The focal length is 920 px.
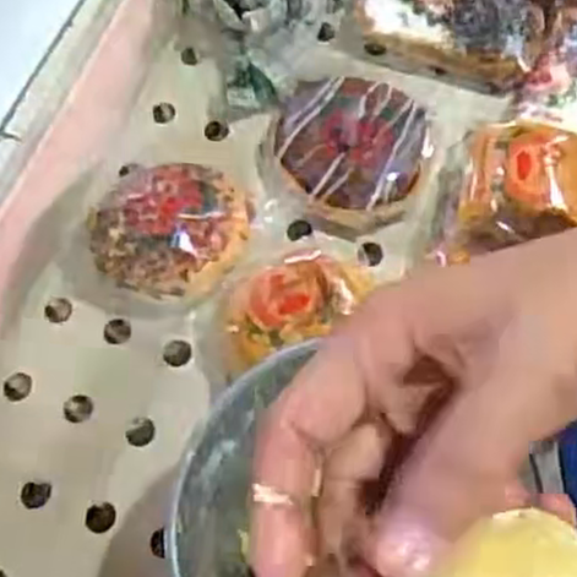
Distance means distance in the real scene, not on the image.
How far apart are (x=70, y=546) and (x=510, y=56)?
0.465 m

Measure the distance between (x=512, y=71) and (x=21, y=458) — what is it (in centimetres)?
45.0

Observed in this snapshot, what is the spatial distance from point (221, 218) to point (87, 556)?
0.764 ft

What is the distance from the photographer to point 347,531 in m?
0.263

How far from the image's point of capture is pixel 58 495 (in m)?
0.646

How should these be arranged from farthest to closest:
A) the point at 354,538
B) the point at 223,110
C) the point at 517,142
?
the point at 223,110 > the point at 517,142 > the point at 354,538

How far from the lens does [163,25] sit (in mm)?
731

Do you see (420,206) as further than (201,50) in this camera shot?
No

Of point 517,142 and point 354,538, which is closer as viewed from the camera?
point 354,538

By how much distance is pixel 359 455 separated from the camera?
27.6 cm

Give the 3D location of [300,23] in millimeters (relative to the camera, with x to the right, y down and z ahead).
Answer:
(9, -209, 716)

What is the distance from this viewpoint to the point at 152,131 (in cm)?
74.5

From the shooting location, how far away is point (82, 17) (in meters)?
1.675

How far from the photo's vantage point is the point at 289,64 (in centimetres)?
71.8

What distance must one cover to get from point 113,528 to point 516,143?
368 mm

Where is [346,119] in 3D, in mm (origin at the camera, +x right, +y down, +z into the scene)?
(43, -127, 687)

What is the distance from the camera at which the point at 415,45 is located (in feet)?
2.325

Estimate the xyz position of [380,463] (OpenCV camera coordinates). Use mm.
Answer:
(27, 51, 278)

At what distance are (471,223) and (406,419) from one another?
373mm

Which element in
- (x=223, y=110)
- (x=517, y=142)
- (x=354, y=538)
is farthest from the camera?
(x=223, y=110)

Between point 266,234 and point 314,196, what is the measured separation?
45 mm

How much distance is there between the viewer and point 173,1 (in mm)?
723

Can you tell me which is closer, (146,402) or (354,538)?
(354,538)
